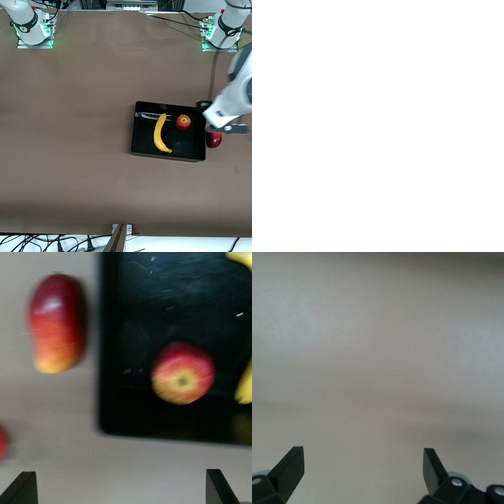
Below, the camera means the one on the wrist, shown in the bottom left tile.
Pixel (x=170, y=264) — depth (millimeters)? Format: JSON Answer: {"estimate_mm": 330}
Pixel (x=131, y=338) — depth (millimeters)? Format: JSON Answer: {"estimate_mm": 374}
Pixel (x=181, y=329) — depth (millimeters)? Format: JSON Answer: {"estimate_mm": 361}
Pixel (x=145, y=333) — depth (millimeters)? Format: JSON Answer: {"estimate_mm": 369}
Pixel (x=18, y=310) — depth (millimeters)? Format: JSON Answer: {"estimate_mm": 374}
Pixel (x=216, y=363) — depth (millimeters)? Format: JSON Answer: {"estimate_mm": 376}
